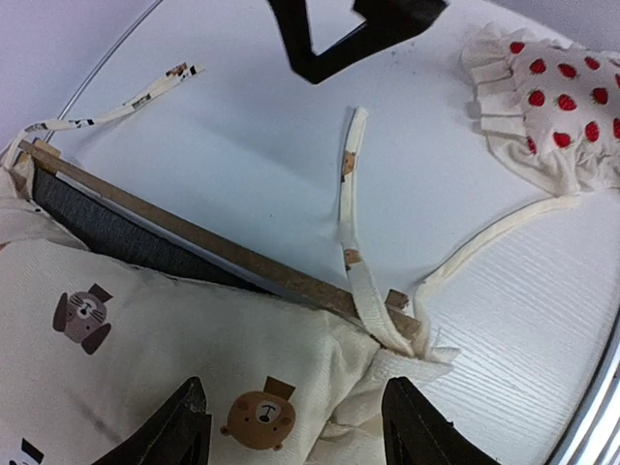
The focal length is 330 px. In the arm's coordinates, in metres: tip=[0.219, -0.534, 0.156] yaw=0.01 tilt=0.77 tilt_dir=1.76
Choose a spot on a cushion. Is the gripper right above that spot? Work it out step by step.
Cushion: pixel (547, 96)
Going straight down, the gripper lands at: (310, 385)
Gap right in the picture ~ 0.194 m
Gap up in the picture ~ 0.191 m
Picture right, in the arm's axes = (cos(yaw), sin(yaw)) = (cos(0.01), sin(0.01)) = (1.000, 0.010)
Picture up, in the arm's axes = (-sin(yaw), cos(yaw)) = (-0.010, 1.000)
Move = gap right * picture right + gap up * picture up = 0.194 * (1.000, 0.010) + 0.191 * (-0.010, 1.000) = (0.192, 0.193) m
New position = tip + move = (0.219, -0.534) + (0.192, 0.193) = (0.411, -0.341) m
Length of the move = sqrt(0.192**2 + 0.193**2) = 0.272 m
Lined up (within 0.02 m)? 0.272 >= 0.02, so no
